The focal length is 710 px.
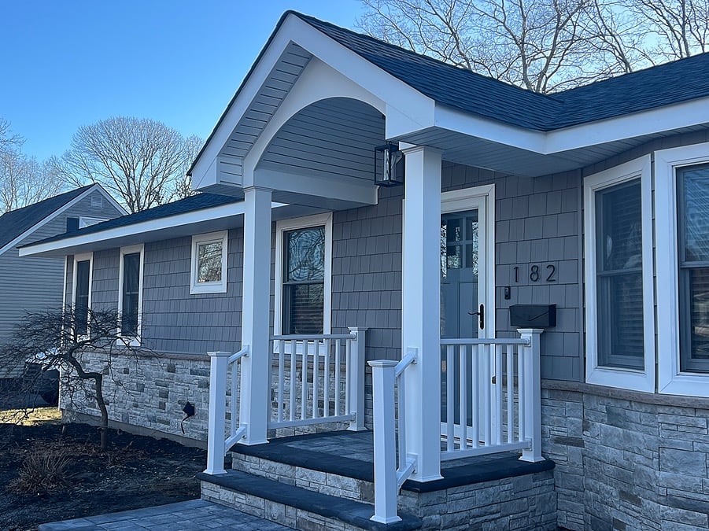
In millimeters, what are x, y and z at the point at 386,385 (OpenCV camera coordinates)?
(190, 703, 4176)

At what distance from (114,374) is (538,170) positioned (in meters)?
8.09

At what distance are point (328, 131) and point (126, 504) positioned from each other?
144 inches

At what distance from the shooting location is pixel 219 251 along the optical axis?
30.6ft

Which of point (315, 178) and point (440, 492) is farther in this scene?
point (315, 178)

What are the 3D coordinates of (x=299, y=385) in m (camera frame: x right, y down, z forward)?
(-0.59, 1.29, 7.66)

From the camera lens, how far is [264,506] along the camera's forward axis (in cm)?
503

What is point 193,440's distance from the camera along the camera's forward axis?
913 cm

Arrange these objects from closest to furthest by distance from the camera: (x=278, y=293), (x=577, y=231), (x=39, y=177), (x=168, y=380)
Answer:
(x=577, y=231), (x=278, y=293), (x=168, y=380), (x=39, y=177)

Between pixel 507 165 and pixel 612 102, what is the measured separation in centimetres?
85

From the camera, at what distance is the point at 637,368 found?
4582mm

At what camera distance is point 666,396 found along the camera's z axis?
13.8 ft

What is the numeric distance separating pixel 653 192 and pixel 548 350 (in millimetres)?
1459

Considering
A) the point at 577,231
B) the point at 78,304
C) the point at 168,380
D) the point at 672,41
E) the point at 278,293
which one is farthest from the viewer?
the point at 672,41

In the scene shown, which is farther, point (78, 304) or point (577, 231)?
point (78, 304)

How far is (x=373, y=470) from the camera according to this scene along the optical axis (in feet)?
15.1

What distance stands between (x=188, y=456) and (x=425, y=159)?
18.3 feet

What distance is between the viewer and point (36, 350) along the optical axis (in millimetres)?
8805

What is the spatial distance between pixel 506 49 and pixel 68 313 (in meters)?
13.8

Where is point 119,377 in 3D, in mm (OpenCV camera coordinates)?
(-3619, 1731, 10930)

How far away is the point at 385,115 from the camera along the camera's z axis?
4.48m

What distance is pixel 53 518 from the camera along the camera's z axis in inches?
226

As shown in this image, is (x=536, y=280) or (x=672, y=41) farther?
(x=672, y=41)
